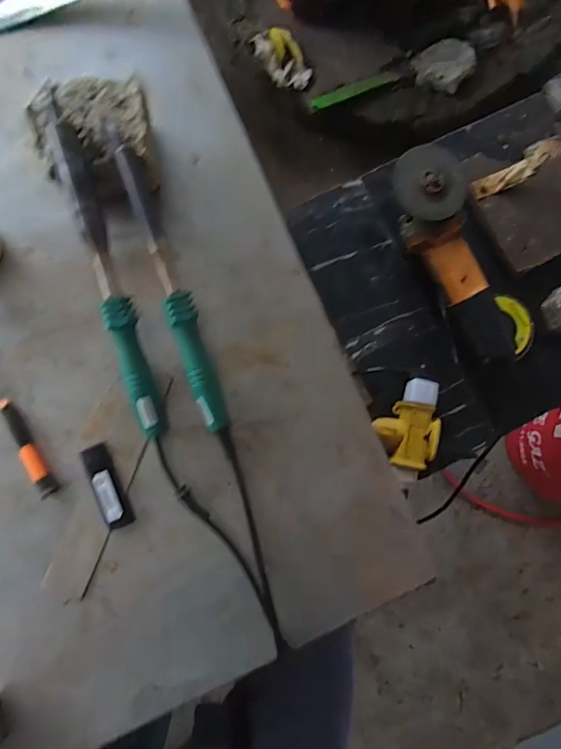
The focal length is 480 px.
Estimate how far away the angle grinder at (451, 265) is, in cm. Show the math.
Opposite edges: (416, 146), (483, 361)
Actual span across the view ≈ 29.3 cm
Span in the image = sqrt((483 - 416)^2 + (361 - 146)^2) = 225 px
Depth = focal length * actual span / span in the image = 480 * 29.3 / 225 = 62.5 cm
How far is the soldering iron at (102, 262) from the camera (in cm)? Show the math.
Opposite edges: (48, 91), (159, 438)
Actual span across the view ≈ 31.4 cm
Span in the image = sqrt((159 - 48)^2 + (438 - 91)^2) = 364 px
Depth = focal length * actual span / span in the image = 480 * 31.4 / 364 = 41.4 cm
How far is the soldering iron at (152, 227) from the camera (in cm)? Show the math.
Opposite edges: (115, 124), (217, 434)
Actual span across the view ≈ 28.7 cm
Span in the image = sqrt((217 - 115)^2 + (434 - 124)^2) = 326 px
Depth = focal length * actual span / span in the image = 480 * 28.7 / 326 = 42.3 cm
